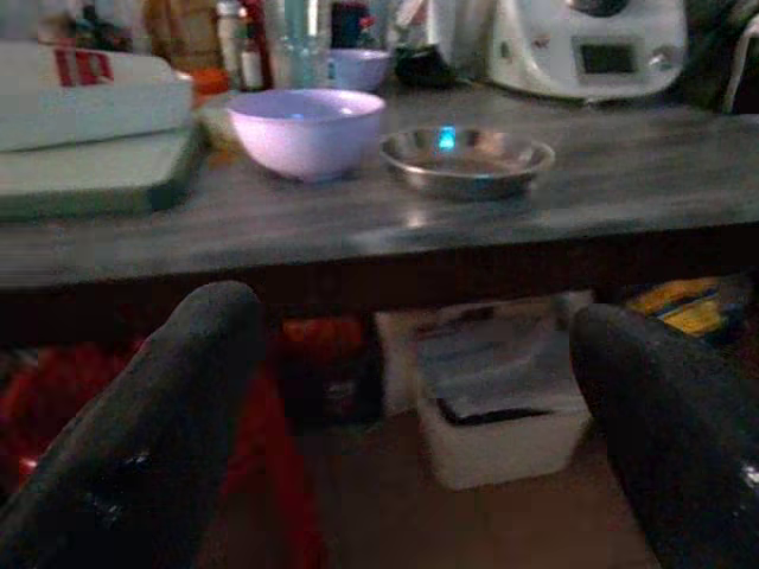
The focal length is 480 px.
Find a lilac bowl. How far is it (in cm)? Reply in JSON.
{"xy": [310, 135], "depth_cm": 39.3}
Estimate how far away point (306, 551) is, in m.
0.758
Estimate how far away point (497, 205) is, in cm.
40.1
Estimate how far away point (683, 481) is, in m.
0.067
